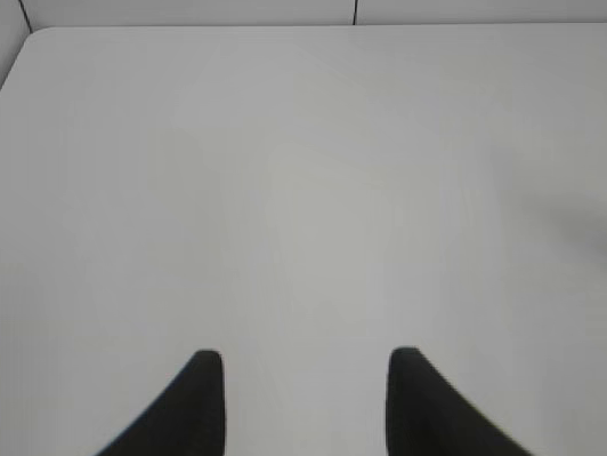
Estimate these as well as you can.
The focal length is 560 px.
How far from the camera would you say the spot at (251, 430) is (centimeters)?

Its depth is about 36.8 centimetres.

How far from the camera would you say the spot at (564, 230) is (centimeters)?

Its depth is about 47.9 centimetres.

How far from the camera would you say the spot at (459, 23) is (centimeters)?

Its depth is about 71.4 centimetres.

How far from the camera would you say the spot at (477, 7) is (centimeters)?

Its depth is about 70.2 centimetres.

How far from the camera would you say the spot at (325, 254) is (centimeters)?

Its depth is about 46.6 centimetres.

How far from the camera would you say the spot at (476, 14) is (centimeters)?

Its depth is about 70.8 centimetres.

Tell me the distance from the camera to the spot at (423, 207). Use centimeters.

That's 50.1 centimetres.

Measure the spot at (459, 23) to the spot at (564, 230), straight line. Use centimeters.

35.0 centimetres or so.

